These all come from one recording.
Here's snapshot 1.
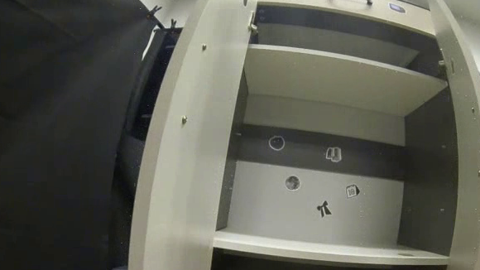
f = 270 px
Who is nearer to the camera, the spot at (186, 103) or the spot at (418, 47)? The spot at (186, 103), by the look of it.
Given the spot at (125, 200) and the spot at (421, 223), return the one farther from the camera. The spot at (125, 200) is further away.
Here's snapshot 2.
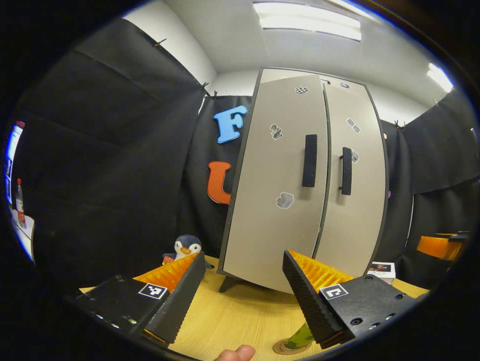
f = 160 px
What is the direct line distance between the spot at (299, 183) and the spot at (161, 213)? The distance is about 81.9 cm.
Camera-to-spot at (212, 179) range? It's 101.3 cm away.
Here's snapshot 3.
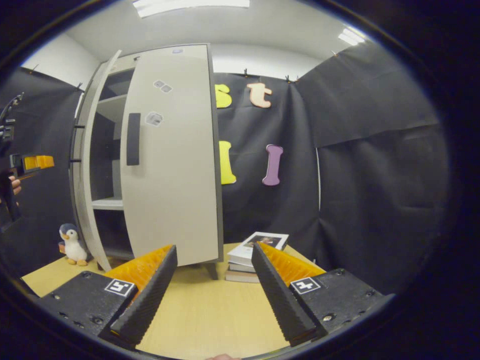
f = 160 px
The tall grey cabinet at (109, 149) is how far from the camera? Roughly 56.6 cm from the viewpoint.
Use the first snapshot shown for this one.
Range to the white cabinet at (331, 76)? Close to 59.7 cm.
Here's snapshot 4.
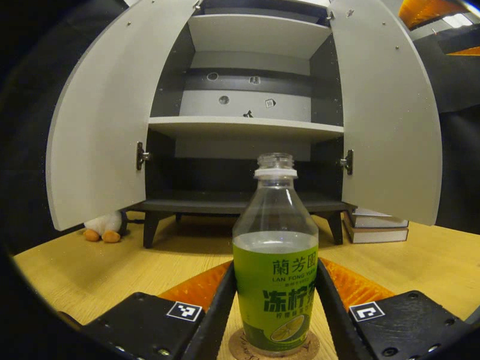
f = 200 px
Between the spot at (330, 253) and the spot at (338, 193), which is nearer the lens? Closer: the spot at (330, 253)
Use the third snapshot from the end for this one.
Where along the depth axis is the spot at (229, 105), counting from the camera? Around 113.9 cm.
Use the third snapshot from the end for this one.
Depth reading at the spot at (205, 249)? 95.4 cm from the camera.
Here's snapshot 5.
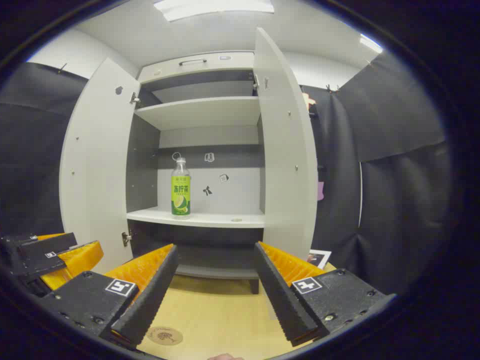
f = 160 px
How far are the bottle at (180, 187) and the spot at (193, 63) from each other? ~55.3 cm
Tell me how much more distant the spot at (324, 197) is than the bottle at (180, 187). By about 46.9 cm.
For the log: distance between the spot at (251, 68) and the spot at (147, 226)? It's about 85.8 cm.
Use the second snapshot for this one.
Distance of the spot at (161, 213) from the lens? About 86.0 cm from the camera.
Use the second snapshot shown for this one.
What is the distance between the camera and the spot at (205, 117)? Roughly 111.9 cm.
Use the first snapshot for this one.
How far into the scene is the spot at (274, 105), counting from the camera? About 73.8 cm from the camera.
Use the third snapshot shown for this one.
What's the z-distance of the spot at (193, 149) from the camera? 40.7 cm or so.
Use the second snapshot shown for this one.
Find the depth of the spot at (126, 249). I'd say 60.9 cm.
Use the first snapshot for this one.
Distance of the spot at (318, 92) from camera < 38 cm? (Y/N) N
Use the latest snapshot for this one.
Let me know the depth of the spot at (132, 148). That's 47.9 cm.
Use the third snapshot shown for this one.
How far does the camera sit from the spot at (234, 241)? Roughly 99.4 cm from the viewpoint.
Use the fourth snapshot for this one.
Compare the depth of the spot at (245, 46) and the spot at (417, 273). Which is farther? The spot at (245, 46) is farther.
